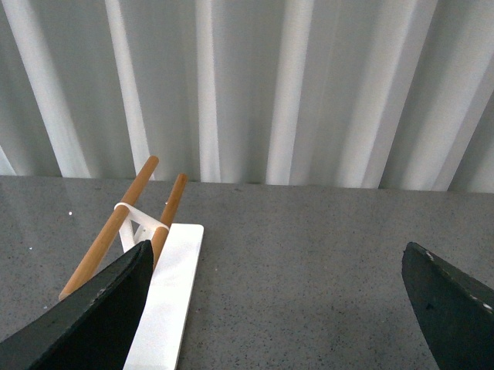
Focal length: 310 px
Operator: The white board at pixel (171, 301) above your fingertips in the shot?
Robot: no
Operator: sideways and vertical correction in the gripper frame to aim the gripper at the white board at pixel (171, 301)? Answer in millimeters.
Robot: left 105mm and down 250mm
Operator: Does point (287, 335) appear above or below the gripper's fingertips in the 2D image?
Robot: below
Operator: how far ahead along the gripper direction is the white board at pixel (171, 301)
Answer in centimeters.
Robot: 19.1cm
